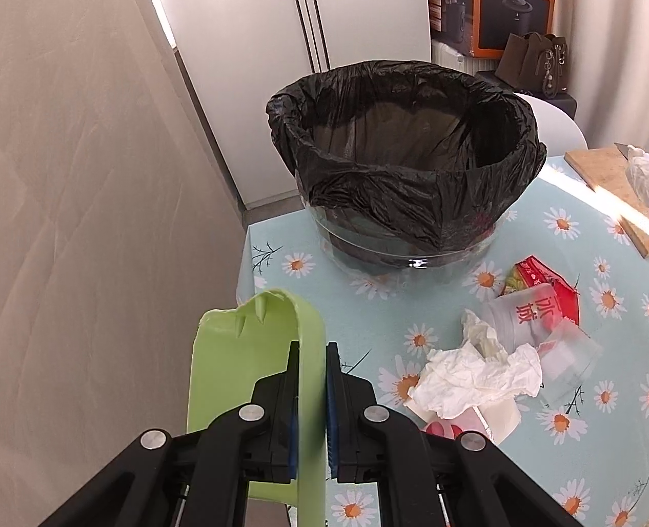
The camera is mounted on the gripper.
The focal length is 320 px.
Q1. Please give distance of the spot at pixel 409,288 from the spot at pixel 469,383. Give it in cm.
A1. 17.0 centimeters

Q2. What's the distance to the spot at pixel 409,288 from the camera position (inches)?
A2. 13.9 inches

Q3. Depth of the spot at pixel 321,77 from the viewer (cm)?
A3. 31.7 centimeters

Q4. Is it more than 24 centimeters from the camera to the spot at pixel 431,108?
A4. yes

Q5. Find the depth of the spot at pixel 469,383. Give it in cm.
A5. 19.3 centimeters

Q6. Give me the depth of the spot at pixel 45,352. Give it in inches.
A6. 8.6 inches

